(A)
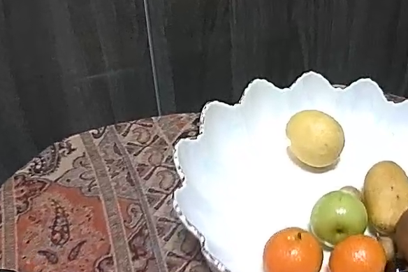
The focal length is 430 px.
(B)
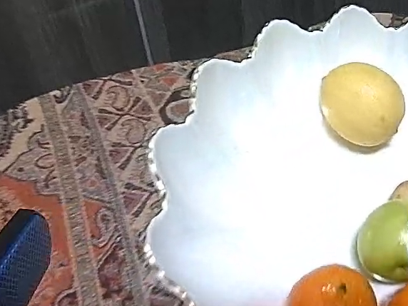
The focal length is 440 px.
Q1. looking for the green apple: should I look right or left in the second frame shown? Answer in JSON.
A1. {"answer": "right"}

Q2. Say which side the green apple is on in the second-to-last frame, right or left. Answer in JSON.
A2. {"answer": "right"}

